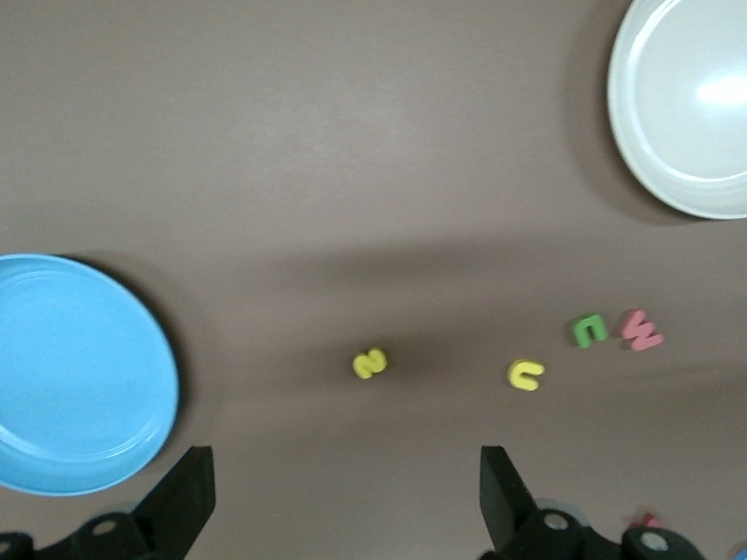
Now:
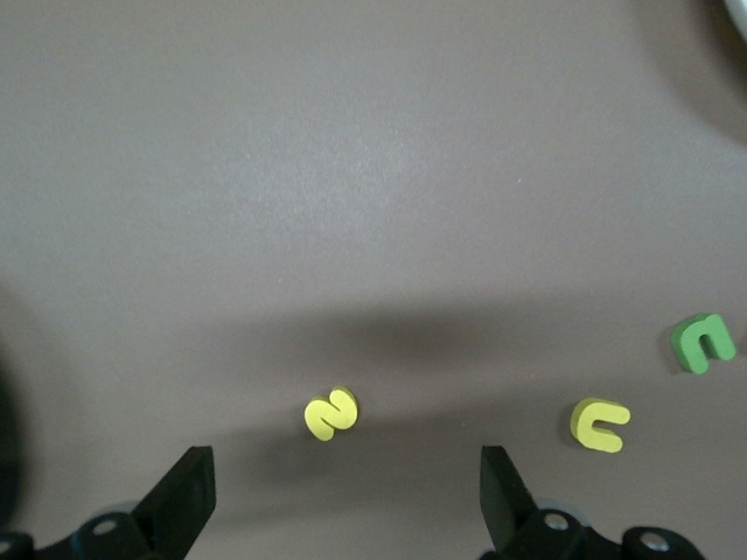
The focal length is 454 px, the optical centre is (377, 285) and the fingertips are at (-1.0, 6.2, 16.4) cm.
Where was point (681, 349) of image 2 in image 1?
[575, 333]
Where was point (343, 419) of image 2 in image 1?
[377, 366]
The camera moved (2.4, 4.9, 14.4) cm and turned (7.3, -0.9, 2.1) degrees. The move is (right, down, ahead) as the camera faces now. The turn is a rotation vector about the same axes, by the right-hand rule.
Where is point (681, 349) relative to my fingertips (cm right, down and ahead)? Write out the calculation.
Same point in image 1: (575, 333)
Lens distortion: small
Without the rotation = (575, 333) rotated by (-7.3, 0.9, -2.1) degrees = (591, 385)
Shift in x = 591 - 681 = -90 px
Pixels from centre = 591 - 377 = 214 px
Depth = (focal length · move right - pixels from centre · move ahead) / shift = (454 · 2.4 - 214 · 14.4) / (-90) = (1089.6 - 3081.6) / (-90) = -1992 / (-90) = 22.1 cm
Right of the camera ≈ 15.0 cm
Down from the camera ≈ 3.2 cm
Offset = (right, down, depth) - fingertips = (15.0, 3.2, 22.1) - (-1.0, 6.2, 16.4) = (16.0, -3.0, 5.7) cm
Between the fingers? no
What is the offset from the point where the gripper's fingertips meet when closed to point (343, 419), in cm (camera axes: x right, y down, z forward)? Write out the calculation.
Same point in image 1: (377, 366)
Lens distortion: small
Without the rotation = (377, 366) rotated by (-7.3, 0.9, -2.1) degrees = (388, 427)
Shift in x = 388 - 343 = 45 px
Pixels from centre = 388 - 377 = 11 px
Depth = (focal length · move right - pixels from centre · move ahead) / shift = (454 · 2.4 - 11 · 14.4) / 45 = (1089.6 - 158.4) / 45 = 931.2 / 45 = 20.7 cm
Right of the camera = (x - centre x) · depth / focal length = (343 - 377) · 20.7 / 454 = -1.6 cm
Down from the camera = (y - centre y) · depth / focal length = (419 - 285) · 20.7 / 454 = 6.1 cm
Offset = (right, down, depth) - fingertips = (-1.6, 6.1, 20.7) - (-1.0, 6.2, 16.4) = (-0.6, -0.1, 4.3) cm
Between the fingers? no
